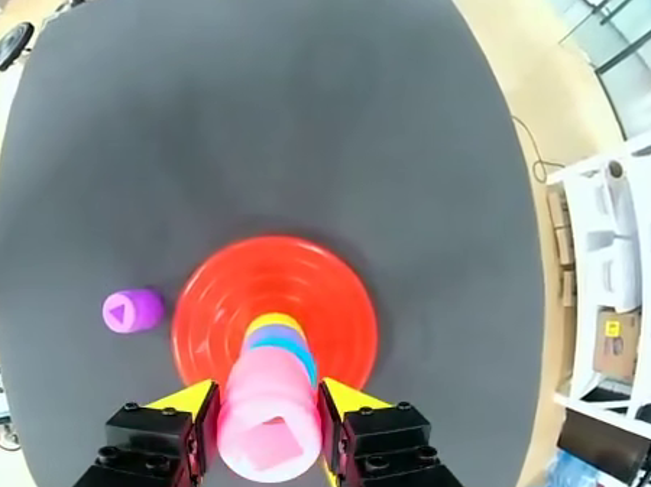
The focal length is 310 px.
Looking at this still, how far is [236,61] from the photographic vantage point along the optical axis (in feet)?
0.91

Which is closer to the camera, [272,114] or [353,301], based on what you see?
[353,301]

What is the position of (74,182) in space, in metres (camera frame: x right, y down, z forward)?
(-0.254, -0.072, 0.234)

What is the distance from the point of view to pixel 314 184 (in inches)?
10.59

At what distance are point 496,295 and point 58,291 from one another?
0.45 meters

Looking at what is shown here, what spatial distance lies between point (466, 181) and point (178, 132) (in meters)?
0.29

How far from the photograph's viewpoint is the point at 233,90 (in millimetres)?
271

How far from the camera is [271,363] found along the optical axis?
10.5cm

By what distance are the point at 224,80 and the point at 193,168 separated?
0.10 meters

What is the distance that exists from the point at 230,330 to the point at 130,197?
0.16m

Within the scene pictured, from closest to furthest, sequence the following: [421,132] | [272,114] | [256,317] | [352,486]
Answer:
[352,486]
[256,317]
[272,114]
[421,132]

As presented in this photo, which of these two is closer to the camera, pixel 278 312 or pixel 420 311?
pixel 278 312

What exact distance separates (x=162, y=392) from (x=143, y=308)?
9.0 centimetres

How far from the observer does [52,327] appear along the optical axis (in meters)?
0.21

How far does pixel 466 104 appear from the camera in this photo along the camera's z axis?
30.9 centimetres

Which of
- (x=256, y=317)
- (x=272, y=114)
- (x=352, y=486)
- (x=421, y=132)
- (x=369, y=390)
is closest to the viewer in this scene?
(x=352, y=486)

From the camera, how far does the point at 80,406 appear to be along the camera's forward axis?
0.20 metres

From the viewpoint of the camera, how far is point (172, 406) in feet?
0.24

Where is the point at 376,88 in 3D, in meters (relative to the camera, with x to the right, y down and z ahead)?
(0.059, -0.164, 0.293)

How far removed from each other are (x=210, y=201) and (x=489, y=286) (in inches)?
11.17

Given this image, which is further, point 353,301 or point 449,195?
point 449,195

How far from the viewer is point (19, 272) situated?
210 mm

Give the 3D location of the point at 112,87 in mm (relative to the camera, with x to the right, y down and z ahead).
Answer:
(-231, -189, 252)
